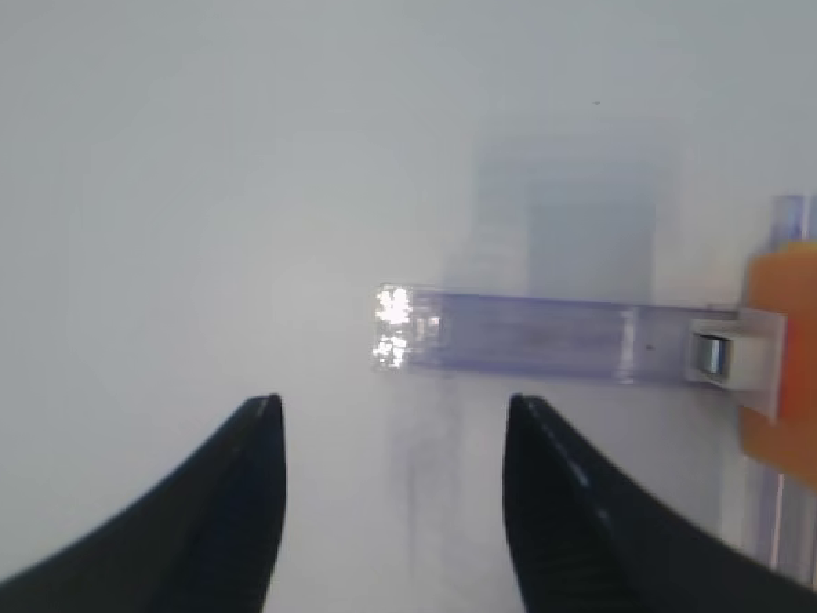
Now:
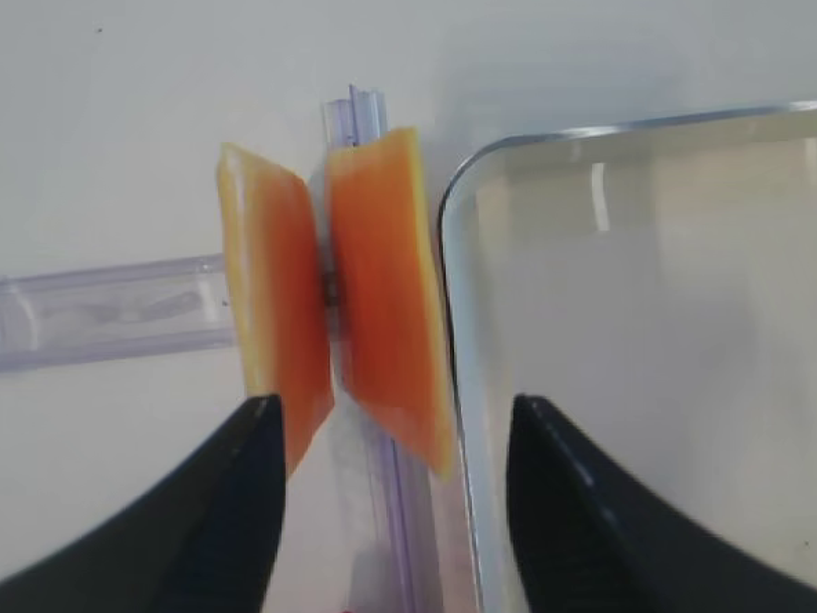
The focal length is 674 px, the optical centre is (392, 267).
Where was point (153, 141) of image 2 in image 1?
[615, 201]
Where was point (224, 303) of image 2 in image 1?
[648, 347]
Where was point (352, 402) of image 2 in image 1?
[743, 455]
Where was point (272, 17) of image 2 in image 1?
[744, 119]
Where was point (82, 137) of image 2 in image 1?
[554, 186]
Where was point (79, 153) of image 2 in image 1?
[548, 199]
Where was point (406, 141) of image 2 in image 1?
out of view
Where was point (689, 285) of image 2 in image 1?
out of view
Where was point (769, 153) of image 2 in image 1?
out of view
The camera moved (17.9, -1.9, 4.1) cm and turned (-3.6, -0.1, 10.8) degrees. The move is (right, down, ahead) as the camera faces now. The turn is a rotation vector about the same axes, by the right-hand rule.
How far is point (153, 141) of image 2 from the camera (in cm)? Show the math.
Same point in image 1: (615, 201)
Lens distortion: small
With the camera's turn undone = (615, 201) rotated by (3.6, 0.1, -10.8) degrees = (598, 117)
Disparity in x = 598 - 153 = 445 px
Pixels from centre = 598 - 392 = 206 px
Depth = (focal length · move right - pixels from centre · move ahead) / disparity = (674 · 17.9 - 206 · 4.1) / 445 = (12064.6 - 844.6) / 445 = 11220 / 445 = 25.2 cm
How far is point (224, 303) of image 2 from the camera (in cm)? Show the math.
Same point in image 1: (648, 347)
Lens distortion: small
With the camera's turn undone = (648, 347) rotated by (3.6, 0.1, -10.8) degrees = (655, 255)
Disparity in x = 655 - 224 = 431 px
Pixels from centre = 655 - 392 = 263 px
Depth = (focal length · move right - pixels from centre · move ahead) / disparity = (674 · 17.9 - 263 · 4.1) / 431 = (12064.6 - 1078.3) / 431 = 10986.3 / 431 = 25.5 cm
